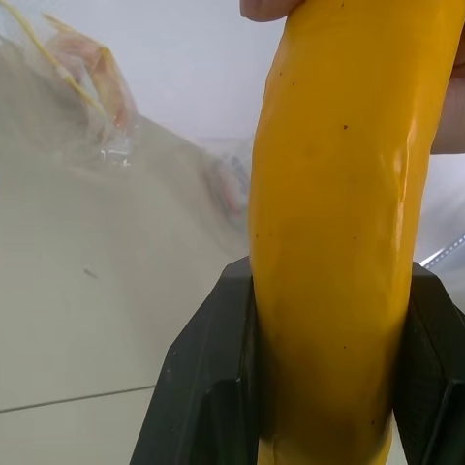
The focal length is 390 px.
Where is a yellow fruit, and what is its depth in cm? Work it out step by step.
Location: (362, 67)
Edges: (250, 210), (414, 240)
Size in the image = √((414 - 250)² + (240 - 210)²) = 167 px
Physical size ≈ 2.8 cm
Distance = focal length · physical size / size in the image = 390 · 2.8 / 167 = 6.5 cm
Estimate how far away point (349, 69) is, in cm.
6.2
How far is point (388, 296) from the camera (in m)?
0.062
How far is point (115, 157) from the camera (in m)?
0.421
